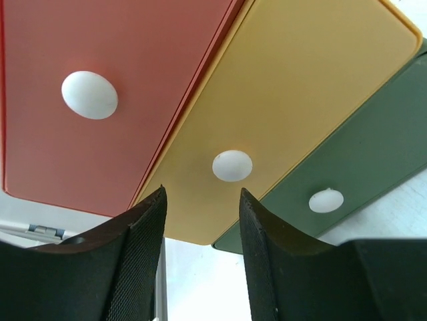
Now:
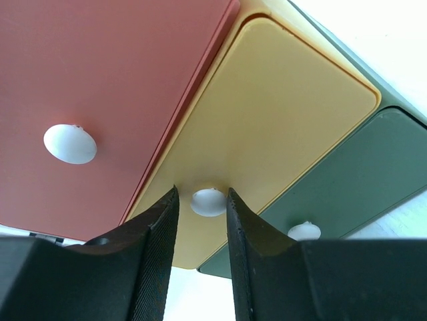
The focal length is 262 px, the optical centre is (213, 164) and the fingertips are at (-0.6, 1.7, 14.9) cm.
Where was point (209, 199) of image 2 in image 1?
[233, 162]
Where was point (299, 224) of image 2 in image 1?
[321, 190]
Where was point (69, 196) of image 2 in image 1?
[85, 159]
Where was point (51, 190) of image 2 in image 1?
[66, 153]
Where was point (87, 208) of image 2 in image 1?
[103, 174]
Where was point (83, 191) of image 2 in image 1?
[100, 153]
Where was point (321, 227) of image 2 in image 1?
[345, 193]
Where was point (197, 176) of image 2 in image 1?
[218, 138]
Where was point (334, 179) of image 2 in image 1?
[360, 139]
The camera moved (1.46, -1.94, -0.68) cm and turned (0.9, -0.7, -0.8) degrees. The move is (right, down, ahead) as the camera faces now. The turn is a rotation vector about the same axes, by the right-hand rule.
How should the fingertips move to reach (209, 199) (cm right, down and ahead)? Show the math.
Same point in image 1: (233, 162)
Lens distortion: small
Corrected for the turn = (233, 162) rotated by (-0.9, 0.7, 0.8) degrees = (236, 166)
Disparity in y = 166 - 199 = -33 px
Pixels from centre = 166 - 164 = 2 px
Depth = (focal length * move down - pixels from centre * move ahead) / disparity = (262 * (-1.94) - 2 * (-0.68)) / (-33) = (-508.28 - (-1.36)) / (-33) = -506.92 / (-33) = 15.4 cm
Right of the camera = (x - centre x) * depth / focal length = (209 - 213) * 15.4 / 262 = -0.2 cm
Down from the camera = (y - centre y) * depth / focal length = (199 - 164) * 15.4 / 262 = 2.1 cm
From the fingertips = (right, down, depth) - fingertips = (-0.2, 2.1, 15.4) - (-0.6, 1.7, 14.9) = (0.4, 0.4, 0.5) cm
Between the fingers? yes
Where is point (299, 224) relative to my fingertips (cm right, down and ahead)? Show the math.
Same point in image 1: (321, 190)
Lens distortion: small
Corrected for the turn = (321, 190) rotated by (-0.9, 0.7, 0.8) degrees = (325, 196)
Disparity in y = 196 - 224 = -28 px
Pixels from centre = 196 - 164 = 32 px
Depth = (focal length * move down - pixels from centre * move ahead) / disparity = (262 * (-1.94) - 32 * (-0.68)) / (-28) = (-508.28 - (-21.76)) / (-28) = -486.52 / (-28) = 17.4 cm
Right of the camera = (x - centre x) * depth / focal length = (299 - 213) * 17.4 / 262 = 5.7 cm
Down from the camera = (y - centre y) * depth / focal length = (224 - 164) * 17.4 / 262 = 4.0 cm
From the fingertips = (right, down, depth) - fingertips = (5.7, 4.0, 17.4) - (-0.6, 1.7, 14.9) = (6.3, 2.3, 2.5) cm
Between the fingers? no
